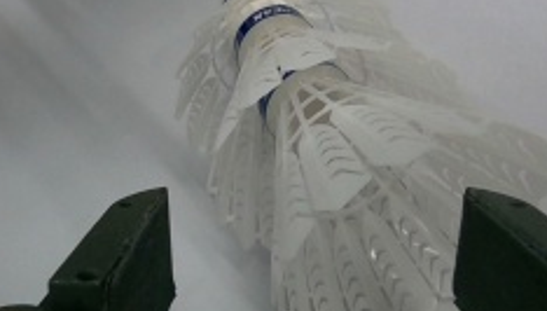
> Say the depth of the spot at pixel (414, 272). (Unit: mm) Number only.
130
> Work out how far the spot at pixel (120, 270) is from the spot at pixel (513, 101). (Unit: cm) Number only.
13.7
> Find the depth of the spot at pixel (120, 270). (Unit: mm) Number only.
71
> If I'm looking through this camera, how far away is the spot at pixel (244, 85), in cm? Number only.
12.2
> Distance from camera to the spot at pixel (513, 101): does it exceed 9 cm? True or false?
True.
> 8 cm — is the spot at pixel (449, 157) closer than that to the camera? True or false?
False.
